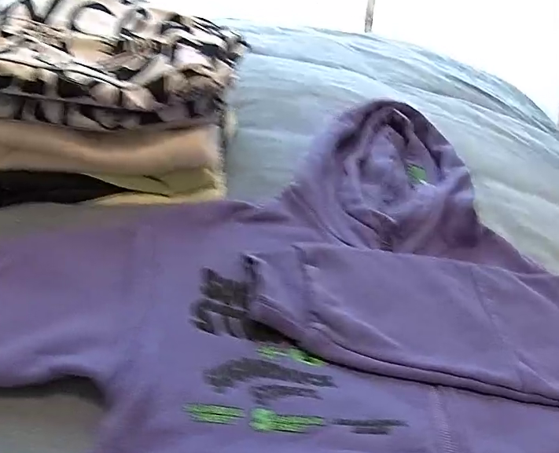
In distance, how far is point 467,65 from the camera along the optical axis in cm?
125.8

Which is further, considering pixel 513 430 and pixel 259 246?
pixel 259 246

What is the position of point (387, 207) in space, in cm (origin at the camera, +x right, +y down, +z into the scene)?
(12.1, -2.5, 53.8)

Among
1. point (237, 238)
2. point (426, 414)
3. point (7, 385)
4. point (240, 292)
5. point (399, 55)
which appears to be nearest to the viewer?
point (7, 385)

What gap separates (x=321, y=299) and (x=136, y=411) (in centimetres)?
17.0

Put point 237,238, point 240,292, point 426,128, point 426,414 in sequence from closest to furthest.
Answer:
point 426,414
point 240,292
point 237,238
point 426,128

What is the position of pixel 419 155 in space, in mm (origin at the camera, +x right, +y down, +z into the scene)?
(196, -107, 661)

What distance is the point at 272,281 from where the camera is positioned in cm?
37.9

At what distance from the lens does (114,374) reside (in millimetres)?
286

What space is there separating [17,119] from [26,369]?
10.64 inches

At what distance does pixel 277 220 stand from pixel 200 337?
0.173 metres

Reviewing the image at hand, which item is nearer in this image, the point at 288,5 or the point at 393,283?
the point at 393,283

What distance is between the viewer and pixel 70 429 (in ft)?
0.859

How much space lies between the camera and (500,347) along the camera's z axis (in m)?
0.390

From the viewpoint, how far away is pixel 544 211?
678 millimetres

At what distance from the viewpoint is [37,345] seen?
29.6 cm

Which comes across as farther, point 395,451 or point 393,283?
point 393,283

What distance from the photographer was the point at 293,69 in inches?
34.61

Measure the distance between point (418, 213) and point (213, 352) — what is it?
282 mm

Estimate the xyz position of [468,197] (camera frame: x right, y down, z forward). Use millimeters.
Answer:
(214, -42, 524)

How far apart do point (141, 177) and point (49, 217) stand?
103mm

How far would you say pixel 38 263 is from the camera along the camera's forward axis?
1.266ft

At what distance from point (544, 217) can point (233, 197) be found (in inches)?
18.67
